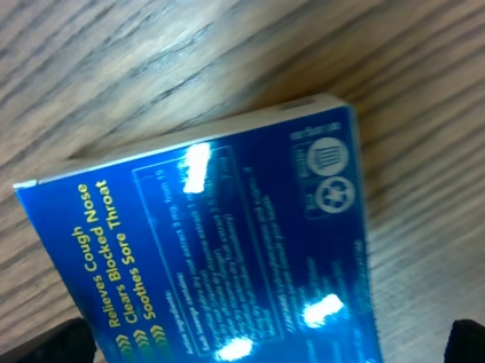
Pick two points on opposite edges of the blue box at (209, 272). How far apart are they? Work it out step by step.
Real span ≈ 7.7 cm
Opposite edges: (70, 292), (365, 251)
Span in the image = √((365 - 70)² + (292 - 251)²) = 298 px
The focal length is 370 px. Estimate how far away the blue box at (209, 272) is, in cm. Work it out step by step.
Distance from the camera = focal length × real span / span in the image = 370 × 7.7 / 298 = 9.6 cm
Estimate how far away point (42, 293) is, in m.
0.13
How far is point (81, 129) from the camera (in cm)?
11.1
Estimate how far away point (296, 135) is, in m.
0.09
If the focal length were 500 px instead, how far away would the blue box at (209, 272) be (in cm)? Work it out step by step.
Distance from the camera = focal length × real span / span in the image = 500 × 7.7 / 298 = 12.9 cm
